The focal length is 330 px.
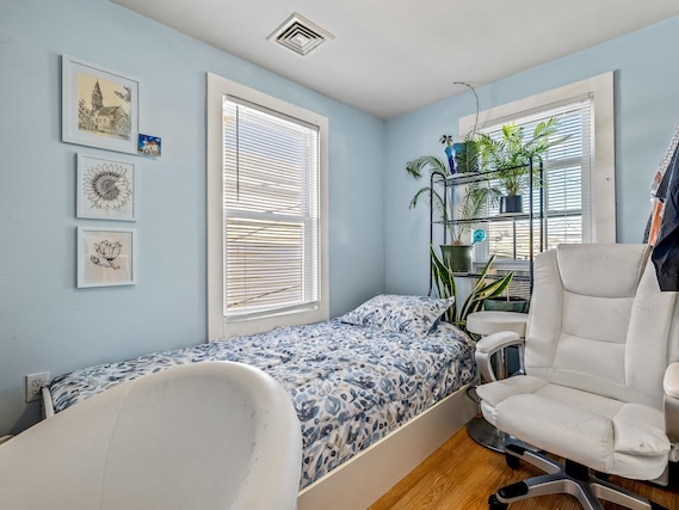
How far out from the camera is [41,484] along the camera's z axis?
713 mm

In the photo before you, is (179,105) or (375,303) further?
(375,303)

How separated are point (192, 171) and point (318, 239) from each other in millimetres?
1102

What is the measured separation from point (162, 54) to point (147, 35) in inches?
4.4

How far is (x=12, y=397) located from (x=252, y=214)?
5.15 feet

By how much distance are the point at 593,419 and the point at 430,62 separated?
231 cm

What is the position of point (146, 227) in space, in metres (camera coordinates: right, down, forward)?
(-1.12, -0.16, 1.95)

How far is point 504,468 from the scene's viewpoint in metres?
1.72

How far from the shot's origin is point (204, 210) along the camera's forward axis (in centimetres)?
219

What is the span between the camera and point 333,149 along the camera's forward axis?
2969 millimetres

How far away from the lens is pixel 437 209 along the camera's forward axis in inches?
118

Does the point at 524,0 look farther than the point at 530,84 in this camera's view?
No

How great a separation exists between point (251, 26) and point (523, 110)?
200 cm

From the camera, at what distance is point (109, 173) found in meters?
1.81

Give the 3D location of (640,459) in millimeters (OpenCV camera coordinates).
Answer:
(963, 653, 1063)

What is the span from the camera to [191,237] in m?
2.13

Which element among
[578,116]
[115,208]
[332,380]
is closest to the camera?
[332,380]

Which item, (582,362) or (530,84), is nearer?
(582,362)

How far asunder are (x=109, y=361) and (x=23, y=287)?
0.54m

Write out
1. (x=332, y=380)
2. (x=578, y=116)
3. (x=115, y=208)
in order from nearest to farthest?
(x=332, y=380) → (x=115, y=208) → (x=578, y=116)

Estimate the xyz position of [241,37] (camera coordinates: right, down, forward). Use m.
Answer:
(-0.62, -1.37, 2.12)

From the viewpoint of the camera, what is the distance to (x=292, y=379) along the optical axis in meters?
1.54

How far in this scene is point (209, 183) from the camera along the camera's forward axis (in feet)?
7.22
